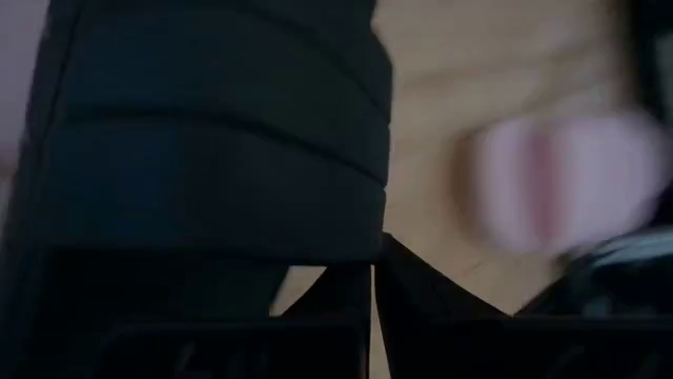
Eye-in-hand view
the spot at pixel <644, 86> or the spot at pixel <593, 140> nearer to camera the spot at pixel <593, 140>
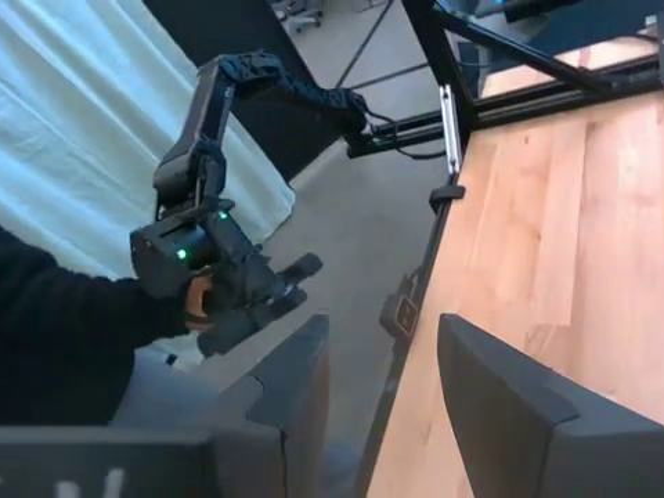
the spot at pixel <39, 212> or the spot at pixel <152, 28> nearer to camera the spot at pixel <39, 212>
